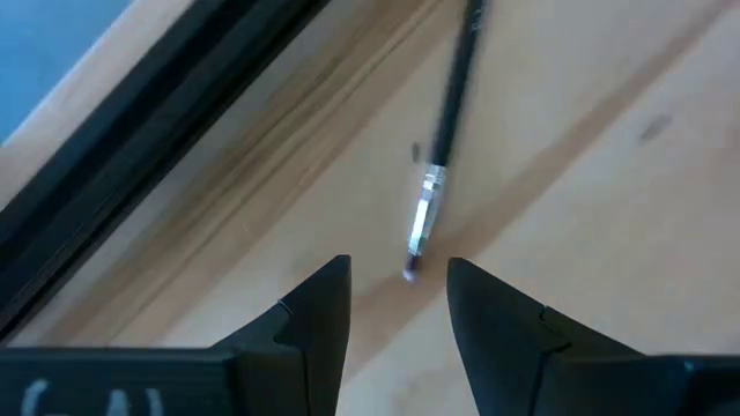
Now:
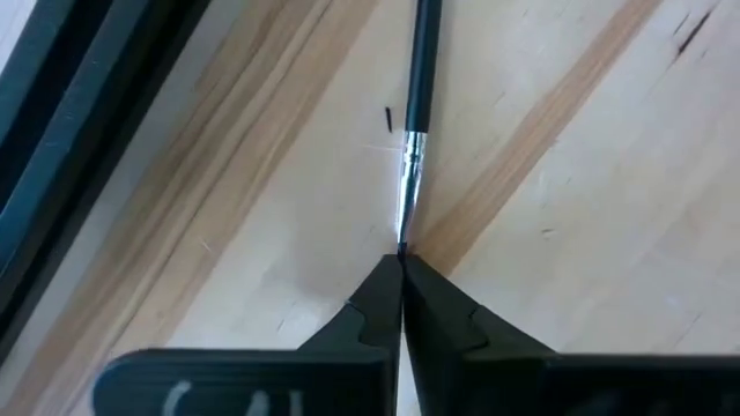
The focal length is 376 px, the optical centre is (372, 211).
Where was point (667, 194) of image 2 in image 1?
[601, 277]
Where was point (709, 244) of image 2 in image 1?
[628, 317]
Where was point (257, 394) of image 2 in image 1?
on the gripper
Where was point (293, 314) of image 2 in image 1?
hidden
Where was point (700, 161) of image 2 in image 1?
[623, 257]
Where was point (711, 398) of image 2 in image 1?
on the gripper
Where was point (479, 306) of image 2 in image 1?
on the gripper
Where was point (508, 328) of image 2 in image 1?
on the gripper
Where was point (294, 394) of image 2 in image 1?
on the gripper
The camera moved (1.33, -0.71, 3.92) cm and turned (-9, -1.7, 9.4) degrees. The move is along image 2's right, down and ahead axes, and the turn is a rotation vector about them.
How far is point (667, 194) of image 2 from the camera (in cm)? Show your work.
Same point in image 1: (601, 277)
Lens distortion: small
Corrected for the turn = (601, 277) rotated by (9, 1.7, -9.4) degrees = (618, 179)
Disparity in x = 618 − 667 = -49 px
Pixels from centre = 618 − 372 = 246 px
Depth = (focal length × move right − pixels from centre × move ahead) / disparity = (376 × 1.33 − 246 × 3.92) / (-49) = (500.08 − 964.32) / (-49) = -464.24 / (-49) = 9.5 cm
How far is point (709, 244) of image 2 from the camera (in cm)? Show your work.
Same point in image 1: (628, 317)
Lens distortion: small
Corrected for the turn = (628, 317) rotated by (9, 1.7, -9.4) degrees = (648, 214)
Disparity in x = 648 − 709 = -61 px
Pixels from centre = 648 − 372 = 276 px
Depth = (focal length × move right − pixels from centre × move ahead) / disparity = (376 × 1.33 − 276 × 3.92) / (-61) = (500.08 − 1081.92) / (-61) = -581.84 / (-61) = 9.5 cm
